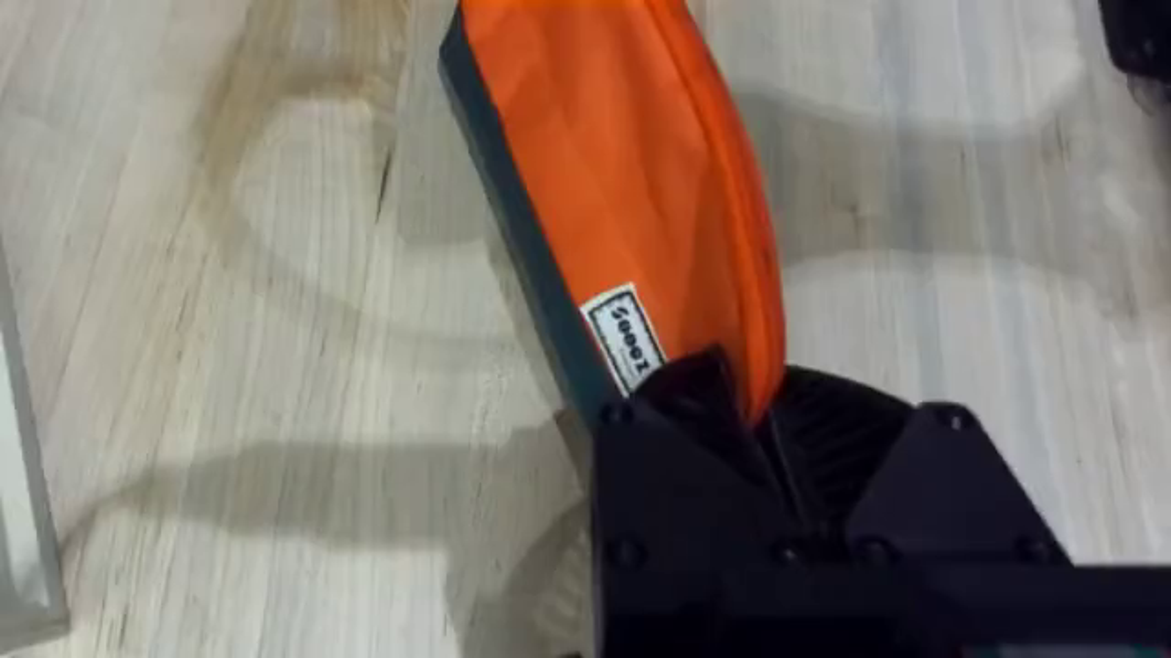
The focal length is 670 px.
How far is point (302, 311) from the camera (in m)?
0.247
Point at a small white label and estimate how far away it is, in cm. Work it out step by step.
Position in the image: (623, 339)
Edge pixels: (600, 351), (651, 326)
Span in the image = sqrt((651 - 600)^2 + (351 - 326)^2) = 57 px
Actual span: about 1.8 cm
Depth = focal length * actual span / span in the image = 670 * 1.8 / 57 = 21.2 cm
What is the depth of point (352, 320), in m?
0.250
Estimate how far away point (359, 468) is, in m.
0.236
